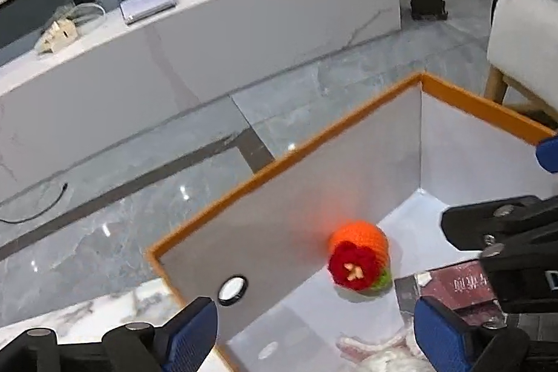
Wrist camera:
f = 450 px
> Depth reading at the crocheted toy at (359, 264)? Tell me briefly.
Close to 28.7 centimeters.
> Planning a pinch grasp on the crocheted toy at (359, 264): how wide is it? Tell me briefly.
Somewhere near 4.0 centimeters.
